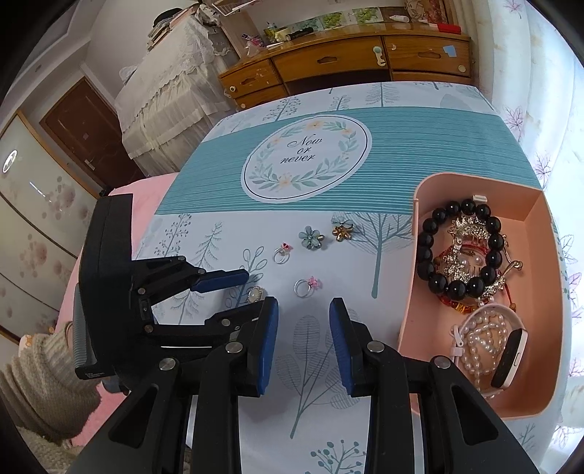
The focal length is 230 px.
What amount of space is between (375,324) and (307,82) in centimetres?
105.5

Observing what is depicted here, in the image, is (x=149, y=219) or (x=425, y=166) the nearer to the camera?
(x=425, y=166)

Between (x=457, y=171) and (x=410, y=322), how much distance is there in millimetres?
181

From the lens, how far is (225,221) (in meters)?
0.292

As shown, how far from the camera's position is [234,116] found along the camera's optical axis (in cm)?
51.6

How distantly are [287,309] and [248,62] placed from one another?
3.709ft

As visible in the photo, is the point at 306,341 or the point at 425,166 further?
the point at 425,166

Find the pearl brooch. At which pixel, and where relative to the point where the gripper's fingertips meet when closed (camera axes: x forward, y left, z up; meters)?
[255, 293], offset (0.090, 0.047, -0.007)

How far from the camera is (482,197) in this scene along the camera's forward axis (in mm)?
145

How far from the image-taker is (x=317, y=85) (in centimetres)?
81.5

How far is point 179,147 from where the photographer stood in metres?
1.331

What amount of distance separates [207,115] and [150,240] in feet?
3.333

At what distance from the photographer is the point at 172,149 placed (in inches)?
53.93

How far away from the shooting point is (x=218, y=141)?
0.455 metres

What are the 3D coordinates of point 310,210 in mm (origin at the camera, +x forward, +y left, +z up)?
(246, -10, 45)

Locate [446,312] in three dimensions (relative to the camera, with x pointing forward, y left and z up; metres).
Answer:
(0.142, -0.113, -0.048)

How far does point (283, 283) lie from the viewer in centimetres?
21.3

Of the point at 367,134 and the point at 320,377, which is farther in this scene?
the point at 367,134
